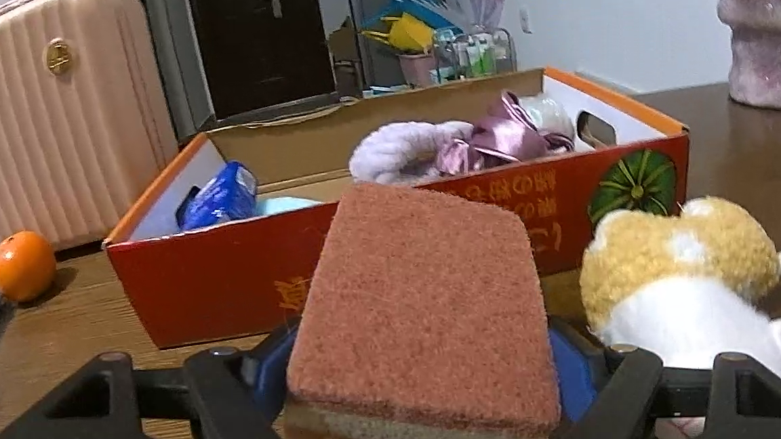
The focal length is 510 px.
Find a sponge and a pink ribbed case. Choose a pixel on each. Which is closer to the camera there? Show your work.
Sponge: pixel (422, 341), depth ≈ 12.4 cm
Pink ribbed case: pixel (7, 145), depth ≈ 33.5 cm
Depths: 12.4 < 33.5
Closer: sponge
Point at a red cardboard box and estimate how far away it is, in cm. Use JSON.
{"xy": [226, 280], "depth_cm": 24.5}
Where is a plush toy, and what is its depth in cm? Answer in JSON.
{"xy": [674, 288], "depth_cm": 16.7}
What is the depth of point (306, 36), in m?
4.412
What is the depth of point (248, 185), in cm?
32.3
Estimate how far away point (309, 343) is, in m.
0.118
